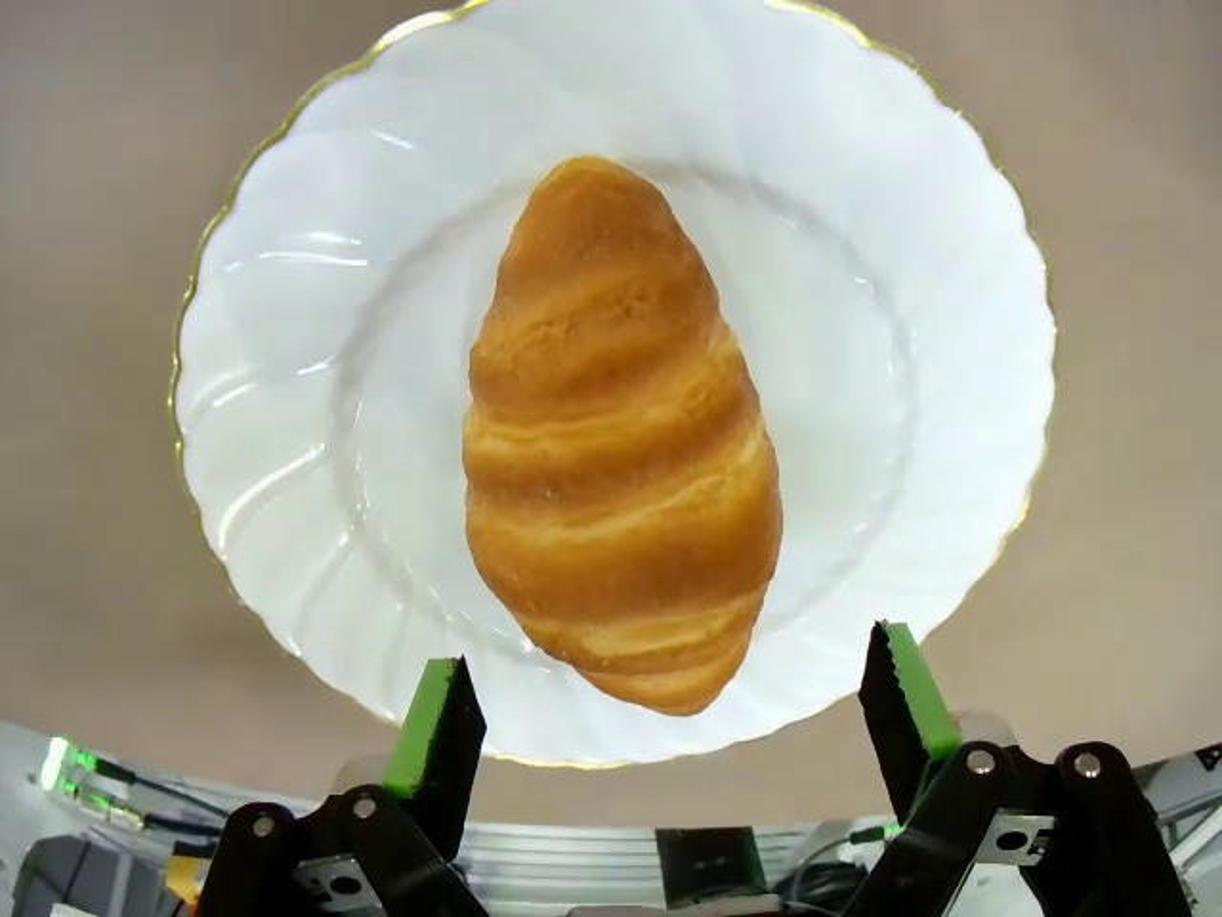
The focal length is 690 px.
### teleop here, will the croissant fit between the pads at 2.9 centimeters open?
no

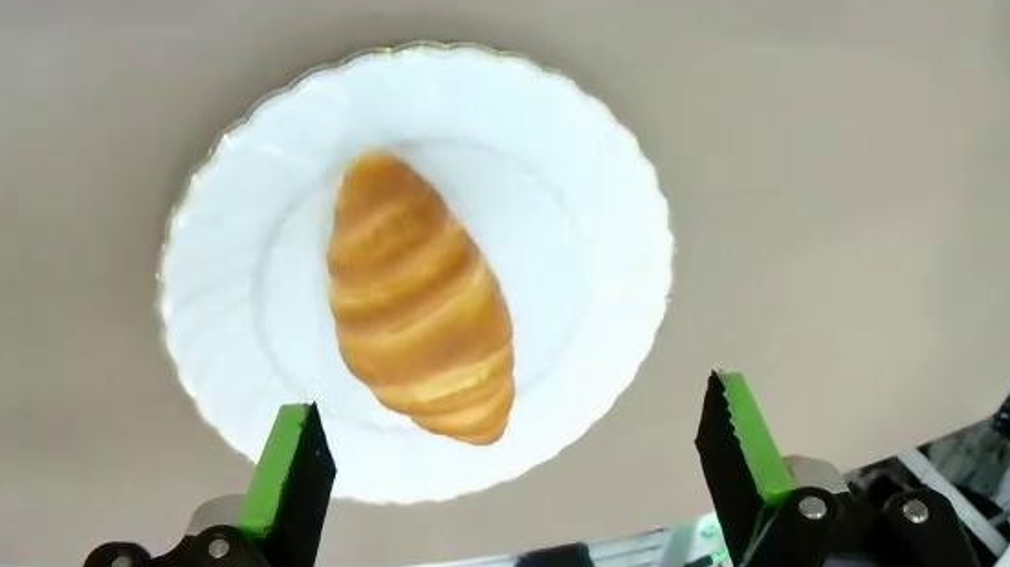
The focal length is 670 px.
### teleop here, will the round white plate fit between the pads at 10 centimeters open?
no

